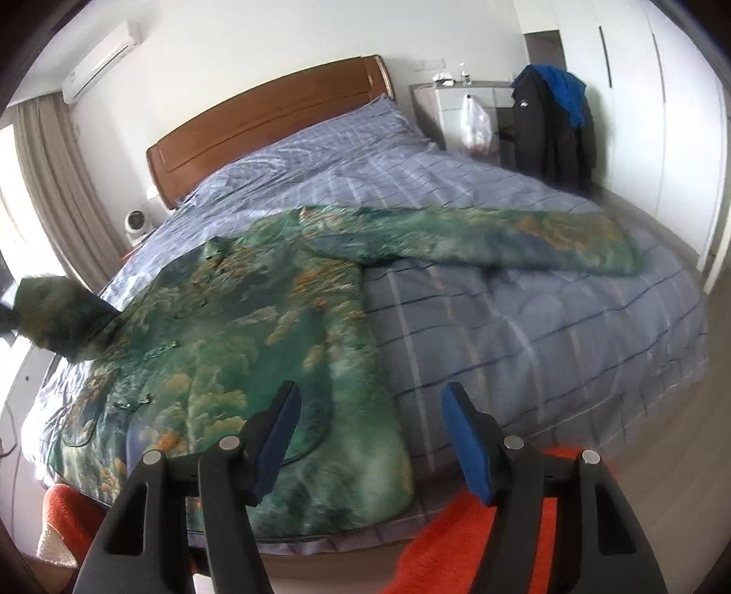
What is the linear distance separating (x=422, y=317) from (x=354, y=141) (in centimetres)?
141.0

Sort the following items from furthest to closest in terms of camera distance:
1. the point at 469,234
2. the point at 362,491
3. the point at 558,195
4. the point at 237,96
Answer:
the point at 237,96
the point at 558,195
the point at 469,234
the point at 362,491

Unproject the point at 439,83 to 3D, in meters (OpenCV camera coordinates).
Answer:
(0.482, -1.591, 1.420)

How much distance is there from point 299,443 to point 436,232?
0.252 meters

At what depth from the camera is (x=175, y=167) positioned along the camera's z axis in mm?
1468

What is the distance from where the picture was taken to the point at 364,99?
1.482 m

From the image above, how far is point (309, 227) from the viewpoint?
1.394 ft

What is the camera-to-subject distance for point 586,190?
4.364ft

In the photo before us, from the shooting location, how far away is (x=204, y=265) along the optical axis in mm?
492

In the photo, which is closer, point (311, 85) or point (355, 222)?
point (355, 222)

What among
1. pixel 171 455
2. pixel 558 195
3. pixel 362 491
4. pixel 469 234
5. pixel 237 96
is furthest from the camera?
pixel 237 96

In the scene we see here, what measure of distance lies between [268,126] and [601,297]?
1970 millimetres

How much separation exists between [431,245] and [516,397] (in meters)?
0.184

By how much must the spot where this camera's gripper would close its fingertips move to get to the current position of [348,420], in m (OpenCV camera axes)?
(-0.014, 0.029, 0.033)

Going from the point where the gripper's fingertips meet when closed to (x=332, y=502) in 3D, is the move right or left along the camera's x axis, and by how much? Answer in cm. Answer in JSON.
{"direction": "left", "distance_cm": 2.2}

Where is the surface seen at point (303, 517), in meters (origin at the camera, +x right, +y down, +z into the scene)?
(-0.039, 0.121, 0.132)

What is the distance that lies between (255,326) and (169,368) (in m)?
0.120

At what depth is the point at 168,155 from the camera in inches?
55.14

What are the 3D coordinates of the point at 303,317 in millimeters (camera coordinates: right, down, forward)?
(-58, 4, 244)

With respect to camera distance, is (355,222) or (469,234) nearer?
(469,234)

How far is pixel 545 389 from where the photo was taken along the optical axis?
175mm

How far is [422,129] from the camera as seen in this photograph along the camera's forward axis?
1670 millimetres

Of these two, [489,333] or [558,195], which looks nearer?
[489,333]

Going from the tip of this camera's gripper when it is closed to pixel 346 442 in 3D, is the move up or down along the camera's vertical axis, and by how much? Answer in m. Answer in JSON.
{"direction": "down", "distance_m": 0.040}

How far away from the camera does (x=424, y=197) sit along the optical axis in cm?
50.3

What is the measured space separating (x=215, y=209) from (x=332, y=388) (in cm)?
109.9

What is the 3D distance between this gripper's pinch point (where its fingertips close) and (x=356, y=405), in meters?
0.045
